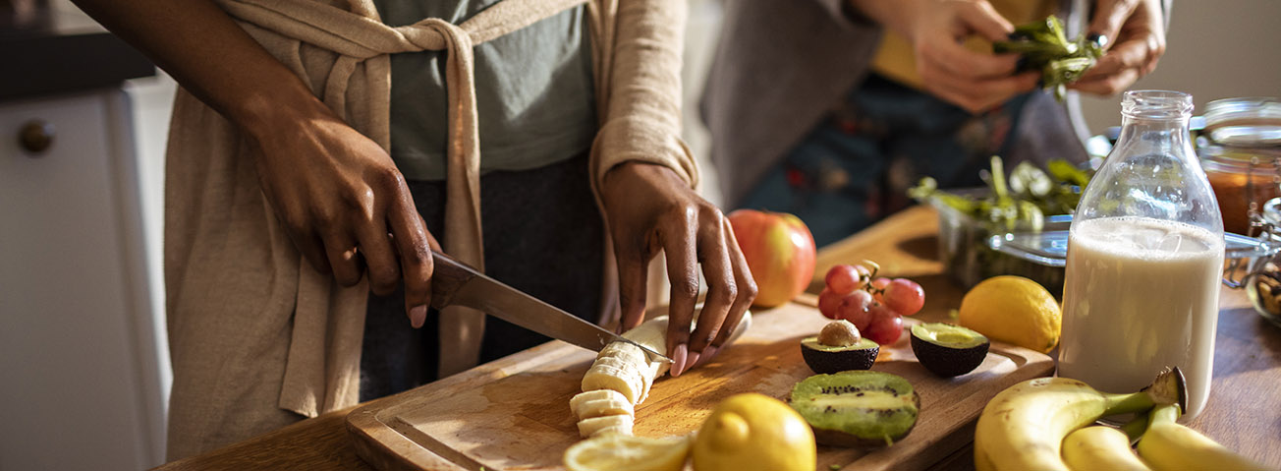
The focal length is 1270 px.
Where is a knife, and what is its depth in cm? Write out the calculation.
Position in the image: (517, 307)
Edges: (432, 273), (670, 361)
Size in pixels = √((670 - 432)² + (361 - 273)²) = 254 px
Actual size ≈ 18.1 cm
Depth = focal length · actual size / size in pixels = 1270 · 18.1 / 254 = 90.5 cm
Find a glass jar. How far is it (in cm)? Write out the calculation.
Position in the image: (1145, 258)
Edges: (1133, 389), (1158, 91)
Size in pixels = √((1158 - 1133)² + (389 - 91)²) = 299 px
Actual size ≈ 19.4 cm
Depth = focal length · actual size / size in pixels = 1270 · 19.4 / 299 = 82.4 cm
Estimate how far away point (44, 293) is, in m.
1.34
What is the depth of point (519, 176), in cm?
101.1
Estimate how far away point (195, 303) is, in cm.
92.9
